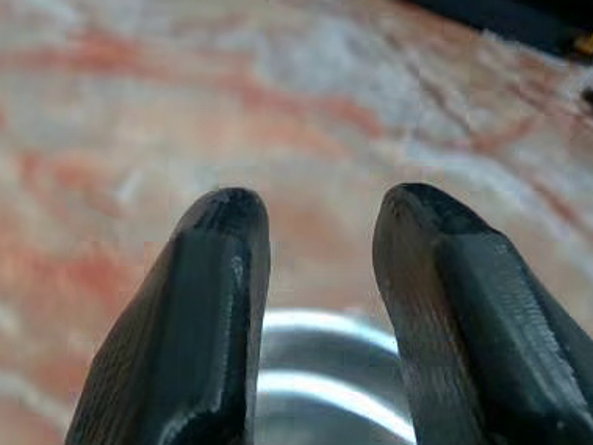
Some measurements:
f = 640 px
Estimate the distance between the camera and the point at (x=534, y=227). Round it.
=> 43 centimeters.
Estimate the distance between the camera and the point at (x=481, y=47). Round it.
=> 72 centimeters.
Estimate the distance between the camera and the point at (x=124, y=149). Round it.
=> 35 centimeters.
